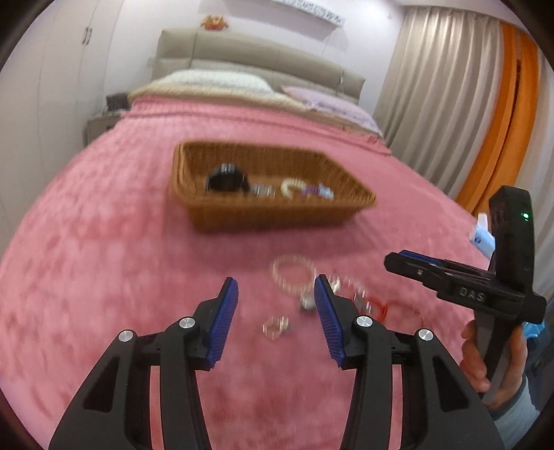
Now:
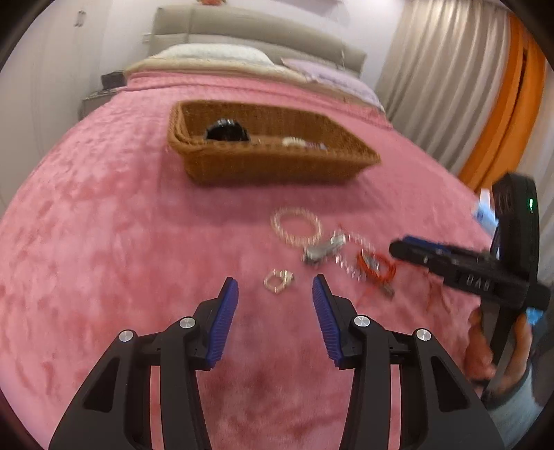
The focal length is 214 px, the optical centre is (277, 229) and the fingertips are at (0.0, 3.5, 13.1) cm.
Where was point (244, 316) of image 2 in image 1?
[245, 359]
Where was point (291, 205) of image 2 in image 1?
[288, 252]
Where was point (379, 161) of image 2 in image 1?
[375, 202]
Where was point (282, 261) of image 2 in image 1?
[279, 309]
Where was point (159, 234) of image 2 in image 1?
[166, 283]
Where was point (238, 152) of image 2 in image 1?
[238, 207]
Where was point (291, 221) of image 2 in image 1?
[288, 268]
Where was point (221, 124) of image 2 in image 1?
[222, 171]
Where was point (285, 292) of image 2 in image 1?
[282, 339]
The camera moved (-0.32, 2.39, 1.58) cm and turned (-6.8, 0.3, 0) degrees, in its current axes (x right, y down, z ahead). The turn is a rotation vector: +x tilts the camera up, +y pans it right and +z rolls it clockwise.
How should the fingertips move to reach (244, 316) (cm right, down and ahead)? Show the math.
Same point in image 1: (245, 359)
Lens distortion: too large to triangulate
Estimated depth ~ 13.5 cm
Right of the camera ~ -2.2 cm
Down from the camera ~ 5.9 cm
Offset = (right, down, depth) - fingertips = (-2.2, 5.9, 13.5) - (0.0, 3.5, 13.1) = (-2.2, 2.4, 0.4) cm
Between the fingers? no
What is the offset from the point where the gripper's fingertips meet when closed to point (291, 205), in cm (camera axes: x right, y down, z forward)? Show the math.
Same point in image 1: (288, 252)
Lens distortion: small
Without the rotation = (288, 252) rotated by (6.8, -0.3, 0) degrees = (287, 227)
Shift in y = 227 - 205 = 22 px
Pixels from centre = 227 - 229 = -2 px
Depth = (focal length * move down - pixels from centre * move ahead) / shift = (214 * 2.39 - (-2) * 1.58) / 22 = (511.46 - (-3.16)) / 22 = 514.62 / 22 = 23.4 cm
Right of the camera = (x - centre x) * depth / focal length = (291 - 277) * 23.4 / 214 = 1.5 cm
Down from the camera = (y - centre y) * depth / focal length = (205 - 229) * 23.4 / 214 = -2.6 cm
Offset = (right, down, depth) - fingertips = (1.5, -2.6, 23.4) - (0.0, 3.5, 13.1) = (1.5, -6.1, 10.3) cm
Between the fingers? no
